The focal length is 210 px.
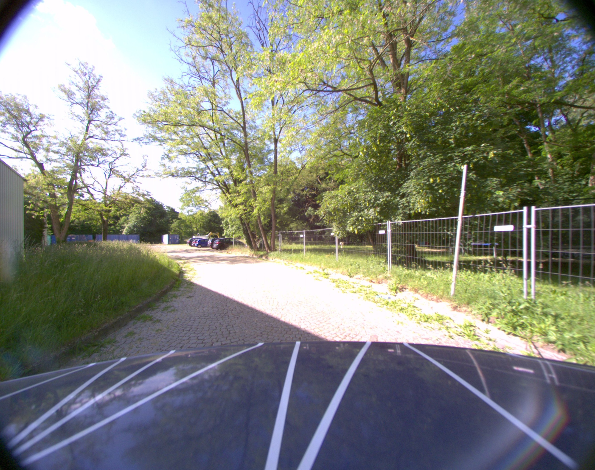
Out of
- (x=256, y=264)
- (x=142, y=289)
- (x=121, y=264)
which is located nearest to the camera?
(x=121, y=264)

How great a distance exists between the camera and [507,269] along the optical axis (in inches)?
374

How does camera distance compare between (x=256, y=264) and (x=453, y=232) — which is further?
(x=256, y=264)

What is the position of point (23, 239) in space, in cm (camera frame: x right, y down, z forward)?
(-1289, 11, 978)

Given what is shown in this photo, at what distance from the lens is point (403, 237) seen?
9.70 meters

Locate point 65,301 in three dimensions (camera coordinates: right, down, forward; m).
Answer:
(-4.50, 1.23, 4.03)

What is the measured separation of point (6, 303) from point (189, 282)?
5.74m

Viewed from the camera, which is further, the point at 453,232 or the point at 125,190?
the point at 125,190

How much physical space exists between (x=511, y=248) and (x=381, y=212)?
396 cm

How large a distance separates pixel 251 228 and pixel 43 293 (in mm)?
14471

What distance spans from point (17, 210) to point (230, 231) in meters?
45.2

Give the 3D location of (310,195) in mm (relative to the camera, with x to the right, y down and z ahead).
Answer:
(2363, -8498, 42239)

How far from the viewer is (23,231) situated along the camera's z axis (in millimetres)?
9770

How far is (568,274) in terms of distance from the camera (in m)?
7.75

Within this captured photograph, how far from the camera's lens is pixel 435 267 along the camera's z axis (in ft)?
29.4

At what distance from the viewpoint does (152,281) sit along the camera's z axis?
22.5ft

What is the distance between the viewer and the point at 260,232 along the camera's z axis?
1864 cm

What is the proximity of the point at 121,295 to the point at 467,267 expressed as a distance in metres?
13.3

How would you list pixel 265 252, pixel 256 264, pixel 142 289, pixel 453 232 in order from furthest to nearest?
1. pixel 265 252
2. pixel 256 264
3. pixel 453 232
4. pixel 142 289

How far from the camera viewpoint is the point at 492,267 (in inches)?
384

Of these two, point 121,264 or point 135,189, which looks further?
point 135,189

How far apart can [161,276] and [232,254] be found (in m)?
14.6

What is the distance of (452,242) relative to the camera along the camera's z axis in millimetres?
7111
